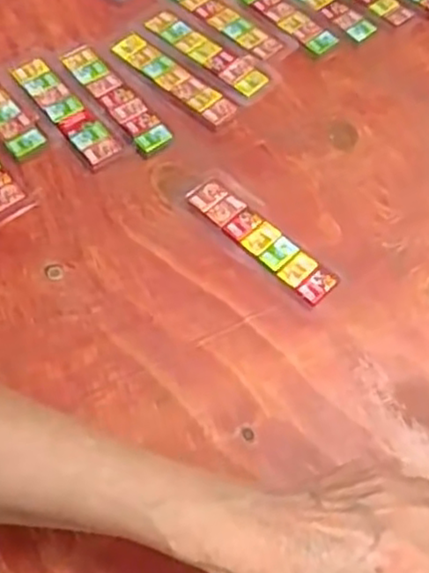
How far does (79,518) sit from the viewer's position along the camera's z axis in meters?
0.33

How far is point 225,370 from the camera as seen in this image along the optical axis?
1.381ft

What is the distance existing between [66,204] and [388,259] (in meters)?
0.23

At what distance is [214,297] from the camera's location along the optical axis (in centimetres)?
45.0

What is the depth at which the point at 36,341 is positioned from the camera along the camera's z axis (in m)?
0.44

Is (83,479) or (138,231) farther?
(138,231)

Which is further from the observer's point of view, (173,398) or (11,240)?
(11,240)

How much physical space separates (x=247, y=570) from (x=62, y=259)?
24.2 cm

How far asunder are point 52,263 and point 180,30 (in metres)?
0.23

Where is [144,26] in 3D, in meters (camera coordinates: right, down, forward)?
(-0.057, -0.216, 0.562)

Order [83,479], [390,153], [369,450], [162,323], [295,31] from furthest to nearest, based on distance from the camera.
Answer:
[295,31] > [390,153] > [162,323] > [369,450] > [83,479]

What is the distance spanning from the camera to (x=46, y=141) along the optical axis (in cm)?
51.0

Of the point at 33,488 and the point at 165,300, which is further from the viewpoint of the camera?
the point at 165,300

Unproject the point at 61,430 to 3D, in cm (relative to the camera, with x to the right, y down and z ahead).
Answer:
(-7.2, 6.8, 33.9)

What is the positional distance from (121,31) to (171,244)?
0.22 m

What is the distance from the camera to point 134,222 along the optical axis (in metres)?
0.48

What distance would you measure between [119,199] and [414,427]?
252mm

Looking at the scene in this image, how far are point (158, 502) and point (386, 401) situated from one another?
162mm

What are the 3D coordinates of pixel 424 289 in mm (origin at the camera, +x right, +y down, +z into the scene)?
(142, 2, 446)

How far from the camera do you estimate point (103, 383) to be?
42.5 centimetres

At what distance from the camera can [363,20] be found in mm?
564

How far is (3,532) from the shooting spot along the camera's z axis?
37.8 cm

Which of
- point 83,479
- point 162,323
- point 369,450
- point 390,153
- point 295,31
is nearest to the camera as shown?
point 83,479
